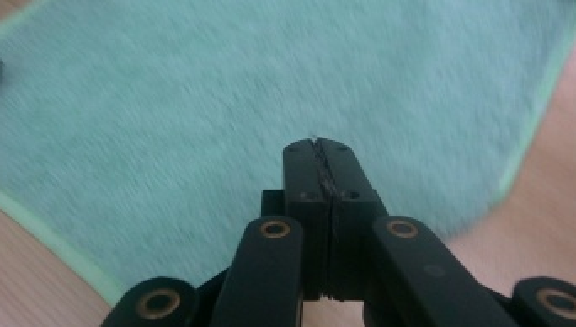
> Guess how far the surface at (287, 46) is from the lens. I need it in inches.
Roughly 7.1 in.
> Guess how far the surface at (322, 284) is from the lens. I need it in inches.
Roughly 3.3 in.
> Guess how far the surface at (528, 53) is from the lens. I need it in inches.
Roughly 7.1 in.
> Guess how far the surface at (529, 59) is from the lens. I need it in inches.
Roughly 7.0 in.
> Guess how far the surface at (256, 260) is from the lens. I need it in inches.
Roughly 2.5 in.
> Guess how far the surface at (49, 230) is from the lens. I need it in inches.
Roughly 5.8 in.
